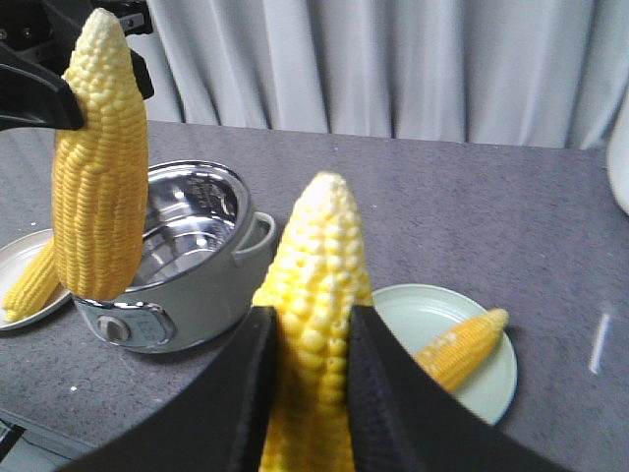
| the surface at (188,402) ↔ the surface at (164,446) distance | 0.013 m |
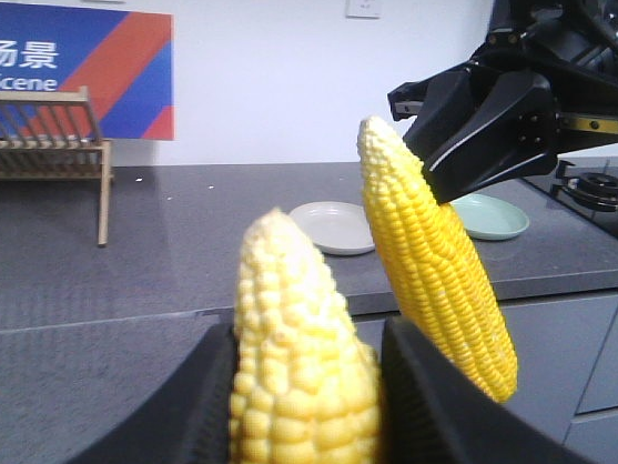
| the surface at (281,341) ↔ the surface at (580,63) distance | 0.263 m |
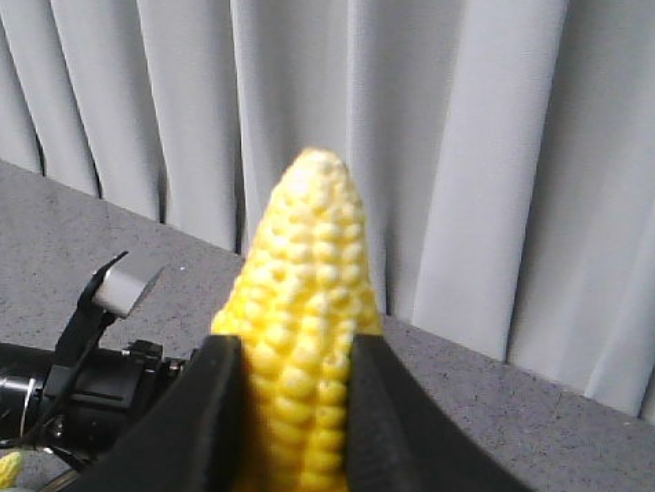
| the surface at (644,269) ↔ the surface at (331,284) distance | 0.501 m |
